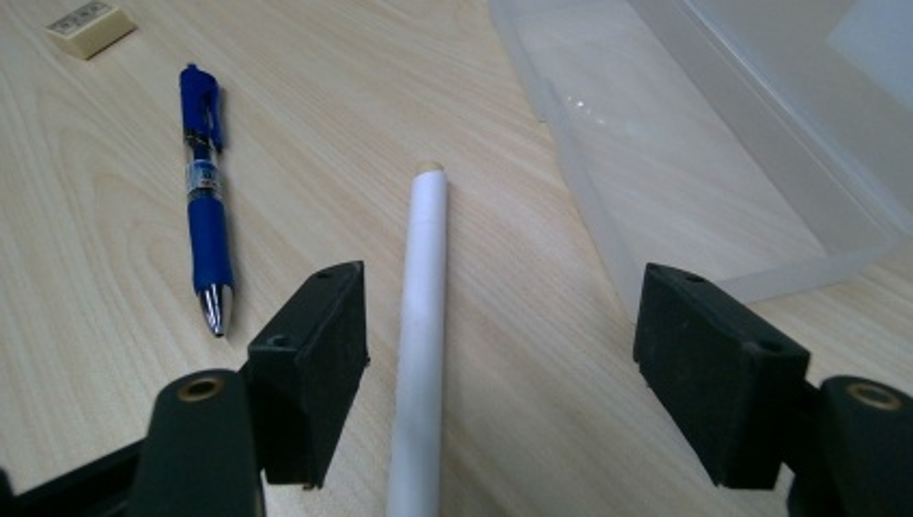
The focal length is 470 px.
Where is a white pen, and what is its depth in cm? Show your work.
Position in the image: (418, 324)
Edge pixels: (399, 340), (442, 342)
Size in pixels = sqrt((442 - 399)^2 + (342 - 340)^2) = 43 px
Physical size: about 1.2 cm
Depth = focal length * physical size / size in pixels = 470 * 1.2 / 43 = 13.1 cm
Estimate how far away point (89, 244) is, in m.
0.173
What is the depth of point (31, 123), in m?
0.216
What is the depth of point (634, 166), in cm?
17.1
